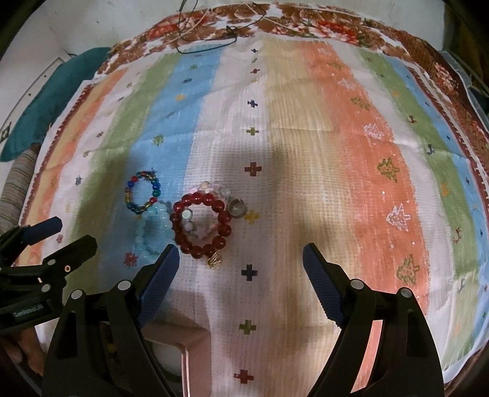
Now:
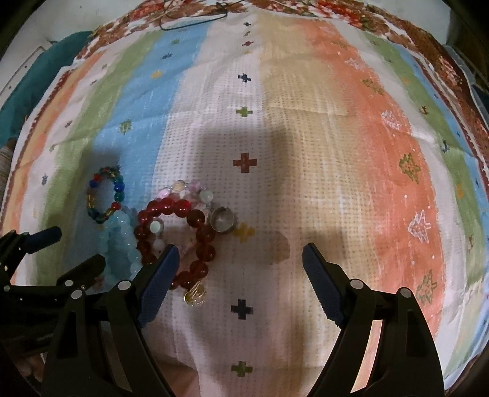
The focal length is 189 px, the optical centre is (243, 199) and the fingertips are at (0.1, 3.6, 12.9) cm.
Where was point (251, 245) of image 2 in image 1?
[256, 225]
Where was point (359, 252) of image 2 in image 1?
[340, 234]
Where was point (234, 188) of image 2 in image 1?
[246, 186]
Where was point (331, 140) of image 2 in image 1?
[318, 151]
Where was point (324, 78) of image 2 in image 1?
[316, 100]
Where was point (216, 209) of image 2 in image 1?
[232, 200]
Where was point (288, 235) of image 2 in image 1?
[283, 218]
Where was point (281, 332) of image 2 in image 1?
[278, 291]
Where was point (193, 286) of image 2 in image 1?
[213, 254]
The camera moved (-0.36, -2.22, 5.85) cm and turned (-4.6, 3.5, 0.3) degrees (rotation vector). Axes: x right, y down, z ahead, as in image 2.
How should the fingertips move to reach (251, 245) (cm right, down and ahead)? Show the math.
In image 1: (256, 225)
Lens distortion: small
Corrected for the turn = (256, 225) rotated by (4.6, -3.5, -0.3) degrees = (244, 210)
Shift in y = 210 - 245 = -35 px
Pixels from centre = 210 - 199 = 11 px
Depth = (focal length · move down - pixels from centre · move ahead) / shift = (189 · (-2.22) - 11 · 5.85) / (-35) = (-419.58 - 64.35) / (-35) = -483.93 / (-35) = 13.8 cm
Right of the camera = (x - centre x) · depth / focal length = (251 - 243) · 13.8 / 189 = 0.6 cm
Down from the camera = (y - centre y) · depth / focal length = (245 - 199) · 13.8 / 189 = 3.4 cm
Offset = (right, down, depth) - fingertips = (0.6, 3.4, 13.8) - (0.1, 3.6, 12.9) = (0.5, -0.2, 0.9) cm
If I closed now, would that point be between the fingertips? maybe
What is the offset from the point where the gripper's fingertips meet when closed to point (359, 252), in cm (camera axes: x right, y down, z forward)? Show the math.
In image 1: (340, 234)
Lens distortion: too large to triangulate
Depth ≈ 12.7 cm
Right of the camera ≈ 9.4 cm
Down from the camera ≈ 4.3 cm
Offset = (right, down, depth) - fingertips = (9.4, 4.3, 12.7) - (0.1, 3.6, 12.9) = (9.3, 0.7, -0.2) cm
If I closed now, would that point be between the fingertips? no
